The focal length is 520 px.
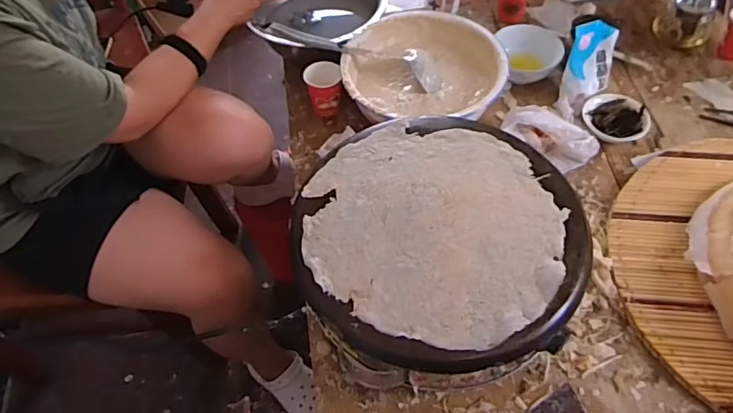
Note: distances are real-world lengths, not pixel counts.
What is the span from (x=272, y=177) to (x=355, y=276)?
62.8 cm

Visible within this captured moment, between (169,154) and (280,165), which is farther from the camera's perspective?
(280,165)

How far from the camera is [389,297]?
2.074ft

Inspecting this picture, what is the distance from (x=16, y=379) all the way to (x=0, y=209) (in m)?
0.705

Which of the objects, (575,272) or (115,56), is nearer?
(575,272)

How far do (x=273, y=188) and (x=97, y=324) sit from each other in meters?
0.570

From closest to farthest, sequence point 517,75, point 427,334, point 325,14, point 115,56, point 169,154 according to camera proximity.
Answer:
1. point 427,334
2. point 169,154
3. point 517,75
4. point 325,14
5. point 115,56

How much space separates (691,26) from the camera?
106.9 centimetres

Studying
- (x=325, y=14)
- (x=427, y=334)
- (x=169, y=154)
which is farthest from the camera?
(x=325, y=14)

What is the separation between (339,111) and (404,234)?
457 millimetres

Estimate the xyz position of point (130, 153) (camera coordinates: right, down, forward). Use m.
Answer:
(-0.421, -0.094, 0.926)

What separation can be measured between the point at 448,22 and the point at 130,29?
3.867ft

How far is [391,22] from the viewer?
106.4 centimetres

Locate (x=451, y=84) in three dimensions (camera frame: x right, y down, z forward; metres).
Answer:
(0.165, -0.234, 1.002)

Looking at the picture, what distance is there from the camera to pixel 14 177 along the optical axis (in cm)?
80.7

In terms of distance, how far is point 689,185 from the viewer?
2.843ft

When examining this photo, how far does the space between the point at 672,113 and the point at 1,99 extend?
112.3 cm

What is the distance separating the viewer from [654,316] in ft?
2.428

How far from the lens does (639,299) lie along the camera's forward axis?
29.99 inches

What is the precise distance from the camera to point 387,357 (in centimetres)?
60.6

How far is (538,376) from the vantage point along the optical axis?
2.366 feet

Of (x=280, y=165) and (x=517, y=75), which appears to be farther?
(x=280, y=165)

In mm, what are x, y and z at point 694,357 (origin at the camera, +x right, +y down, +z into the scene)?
(442, 203, 701)
